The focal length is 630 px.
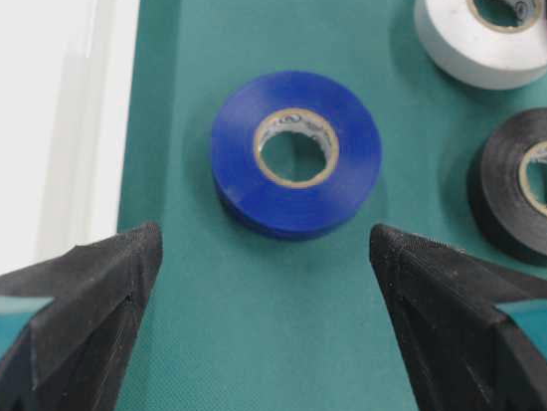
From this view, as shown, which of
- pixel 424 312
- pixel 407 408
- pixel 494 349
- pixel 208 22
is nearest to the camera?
pixel 494 349

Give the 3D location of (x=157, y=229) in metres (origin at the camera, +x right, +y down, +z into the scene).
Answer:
(-0.030, 0.006, 0.163)

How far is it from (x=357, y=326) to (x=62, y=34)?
0.622ft

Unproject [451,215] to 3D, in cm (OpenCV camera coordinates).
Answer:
(7.9, 0.4, 28.7)

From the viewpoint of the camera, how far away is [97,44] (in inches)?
10.78

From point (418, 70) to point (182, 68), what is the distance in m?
0.11

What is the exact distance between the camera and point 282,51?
0.30 m

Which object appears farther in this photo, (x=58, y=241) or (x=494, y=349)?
(x=58, y=241)

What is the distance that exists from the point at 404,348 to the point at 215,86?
0.603 ft

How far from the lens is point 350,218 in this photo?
27.6cm

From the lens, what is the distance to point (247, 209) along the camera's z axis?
0.26 m

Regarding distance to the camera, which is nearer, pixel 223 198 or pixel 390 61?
pixel 223 198

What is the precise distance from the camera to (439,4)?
0.983ft

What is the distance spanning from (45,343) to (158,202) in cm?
18.2

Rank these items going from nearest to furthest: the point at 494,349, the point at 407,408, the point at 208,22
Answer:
1. the point at 494,349
2. the point at 407,408
3. the point at 208,22

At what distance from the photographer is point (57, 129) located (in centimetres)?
27.9

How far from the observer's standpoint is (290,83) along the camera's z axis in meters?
0.28

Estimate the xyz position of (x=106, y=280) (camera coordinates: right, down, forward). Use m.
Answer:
(-0.034, 0.015, 0.127)

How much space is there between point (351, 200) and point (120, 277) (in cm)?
14.7

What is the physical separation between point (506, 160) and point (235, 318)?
0.443 ft

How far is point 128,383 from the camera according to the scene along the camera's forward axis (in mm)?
249

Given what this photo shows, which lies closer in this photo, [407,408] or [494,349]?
[494,349]

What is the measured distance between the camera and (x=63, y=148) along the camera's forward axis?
276 mm
